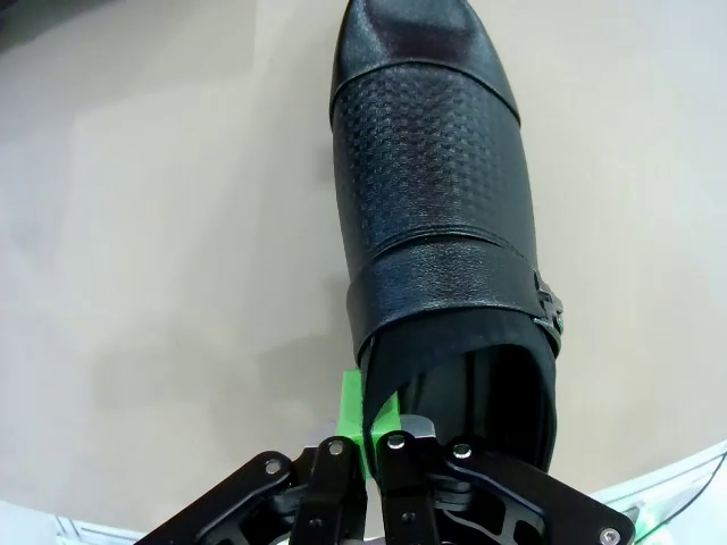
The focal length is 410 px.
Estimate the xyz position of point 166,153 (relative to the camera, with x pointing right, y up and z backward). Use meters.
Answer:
(-0.104, 0.065, -0.191)

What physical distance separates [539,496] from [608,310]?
0.564 ft

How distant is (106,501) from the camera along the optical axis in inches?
9.12

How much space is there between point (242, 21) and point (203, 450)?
24.5 cm

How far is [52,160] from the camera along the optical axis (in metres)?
0.188

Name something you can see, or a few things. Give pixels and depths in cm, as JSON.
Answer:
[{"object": "shoe", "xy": [428, 192], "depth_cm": 13.7}]

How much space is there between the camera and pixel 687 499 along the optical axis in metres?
0.400

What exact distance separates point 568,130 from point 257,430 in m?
0.242

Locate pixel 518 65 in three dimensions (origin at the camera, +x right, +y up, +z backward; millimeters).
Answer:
(80, 113, -187)

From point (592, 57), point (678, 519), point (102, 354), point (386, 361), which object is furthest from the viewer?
point (678, 519)

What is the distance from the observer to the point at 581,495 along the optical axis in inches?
3.04

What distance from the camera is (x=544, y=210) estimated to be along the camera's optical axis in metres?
0.202

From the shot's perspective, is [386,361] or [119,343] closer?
[386,361]

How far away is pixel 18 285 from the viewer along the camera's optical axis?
201 mm

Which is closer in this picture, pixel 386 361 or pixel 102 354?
pixel 386 361

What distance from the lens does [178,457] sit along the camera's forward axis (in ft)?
0.736

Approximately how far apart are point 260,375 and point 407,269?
127 mm

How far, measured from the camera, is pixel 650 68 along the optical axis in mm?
187
